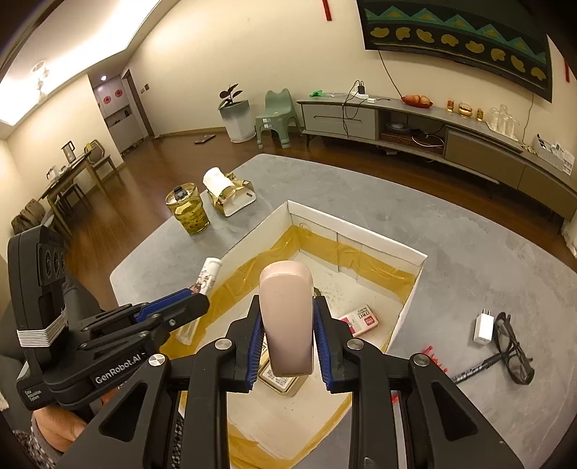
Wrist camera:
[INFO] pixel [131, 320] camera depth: 0.148 meters
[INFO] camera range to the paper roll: 0.525 meters
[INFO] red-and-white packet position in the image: [362, 319]
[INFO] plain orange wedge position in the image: not visible
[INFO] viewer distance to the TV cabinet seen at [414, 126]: 1.330 meters
